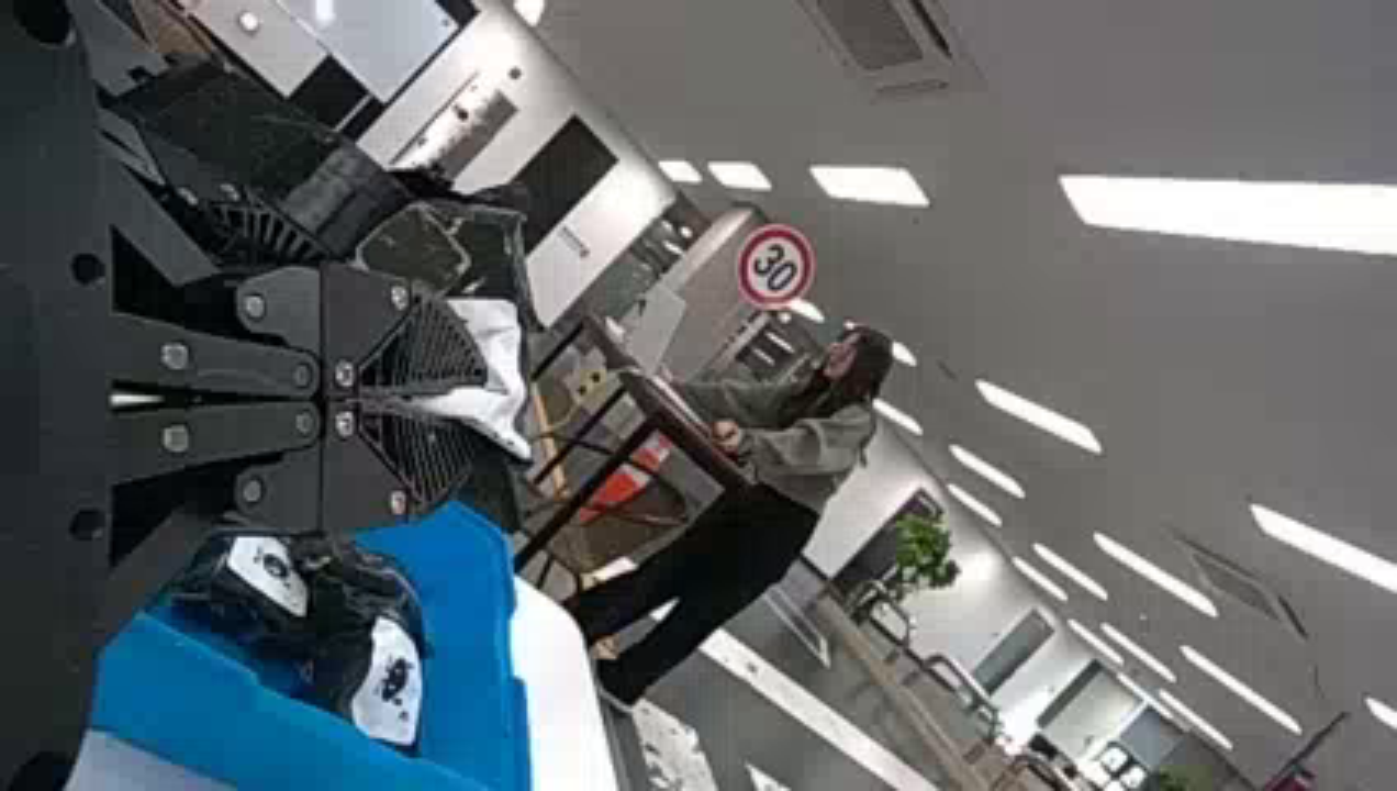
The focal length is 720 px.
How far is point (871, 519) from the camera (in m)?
6.806
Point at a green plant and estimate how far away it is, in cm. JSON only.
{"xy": [927, 552], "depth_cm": 662.1}
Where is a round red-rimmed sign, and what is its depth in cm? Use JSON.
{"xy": [775, 268], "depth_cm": 404.9}
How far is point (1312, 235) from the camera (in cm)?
216.1
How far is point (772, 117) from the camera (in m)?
4.625
